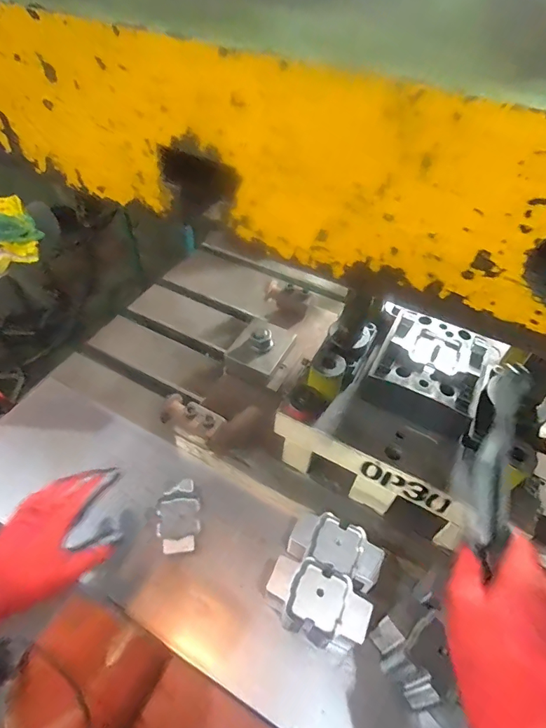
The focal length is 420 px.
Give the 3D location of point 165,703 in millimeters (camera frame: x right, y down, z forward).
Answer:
(-110, 344, 439)

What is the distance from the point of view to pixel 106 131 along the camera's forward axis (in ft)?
0.616

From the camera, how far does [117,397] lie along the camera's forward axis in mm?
705

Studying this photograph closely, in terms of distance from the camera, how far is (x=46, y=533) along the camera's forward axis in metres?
0.381

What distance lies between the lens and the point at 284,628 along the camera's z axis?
482mm

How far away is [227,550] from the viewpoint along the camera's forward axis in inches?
20.75

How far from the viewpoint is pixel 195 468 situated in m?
0.581

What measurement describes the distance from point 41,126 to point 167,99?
0.090 meters

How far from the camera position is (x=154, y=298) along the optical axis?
812 millimetres

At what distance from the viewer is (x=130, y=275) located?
6.906 ft

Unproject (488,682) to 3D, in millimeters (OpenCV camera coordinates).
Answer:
(133, 196, 272)

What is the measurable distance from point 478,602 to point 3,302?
1.773 meters

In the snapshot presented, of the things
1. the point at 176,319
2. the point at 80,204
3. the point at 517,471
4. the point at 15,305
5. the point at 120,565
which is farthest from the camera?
the point at 80,204

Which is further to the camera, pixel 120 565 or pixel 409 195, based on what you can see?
pixel 120 565

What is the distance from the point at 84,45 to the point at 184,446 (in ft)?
1.687

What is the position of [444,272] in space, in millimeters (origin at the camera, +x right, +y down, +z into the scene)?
(65, -35, 159)

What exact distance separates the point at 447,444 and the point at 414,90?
1.422 feet

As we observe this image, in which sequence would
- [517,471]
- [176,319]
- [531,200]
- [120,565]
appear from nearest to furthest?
1. [531,200]
2. [517,471]
3. [120,565]
4. [176,319]

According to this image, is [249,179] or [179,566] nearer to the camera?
[249,179]

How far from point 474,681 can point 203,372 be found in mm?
513

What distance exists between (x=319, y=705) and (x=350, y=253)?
48.0 centimetres

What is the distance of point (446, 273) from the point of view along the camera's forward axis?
0.522ft

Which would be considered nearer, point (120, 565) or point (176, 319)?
point (120, 565)
